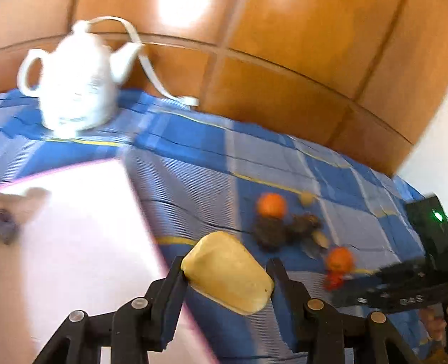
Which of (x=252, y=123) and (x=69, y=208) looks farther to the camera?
(x=252, y=123)

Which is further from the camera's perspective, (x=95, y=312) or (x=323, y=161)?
(x=323, y=161)

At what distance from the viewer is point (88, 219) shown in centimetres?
20.5

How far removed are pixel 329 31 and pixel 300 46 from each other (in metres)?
0.092

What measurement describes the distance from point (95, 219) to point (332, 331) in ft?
0.776

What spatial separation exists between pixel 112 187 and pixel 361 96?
24.97 inches

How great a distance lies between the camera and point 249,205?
30.7 centimetres

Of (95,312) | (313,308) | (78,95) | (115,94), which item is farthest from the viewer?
(115,94)

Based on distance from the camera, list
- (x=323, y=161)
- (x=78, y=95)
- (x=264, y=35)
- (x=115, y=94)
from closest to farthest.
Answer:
(x=78, y=95) < (x=115, y=94) < (x=264, y=35) < (x=323, y=161)

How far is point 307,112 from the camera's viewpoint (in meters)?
0.537

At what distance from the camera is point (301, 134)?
0.582 m

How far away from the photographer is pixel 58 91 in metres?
0.249

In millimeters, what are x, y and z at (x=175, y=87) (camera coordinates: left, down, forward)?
(115, -229, 481)

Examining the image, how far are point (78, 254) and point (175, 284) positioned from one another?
15.3 cm

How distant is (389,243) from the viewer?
1.153 ft

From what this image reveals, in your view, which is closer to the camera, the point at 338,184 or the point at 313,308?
the point at 313,308

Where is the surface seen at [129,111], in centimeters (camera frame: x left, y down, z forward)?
(19.9, -15.3, 41.7)

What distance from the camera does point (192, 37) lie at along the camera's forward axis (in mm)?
404

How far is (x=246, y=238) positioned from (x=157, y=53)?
1.433 ft

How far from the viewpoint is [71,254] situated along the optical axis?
0.169m

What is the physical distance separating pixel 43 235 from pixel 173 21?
462 mm

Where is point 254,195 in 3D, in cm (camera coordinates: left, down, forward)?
(-4.5, 2.0, 32.8)

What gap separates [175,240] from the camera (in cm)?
20.3
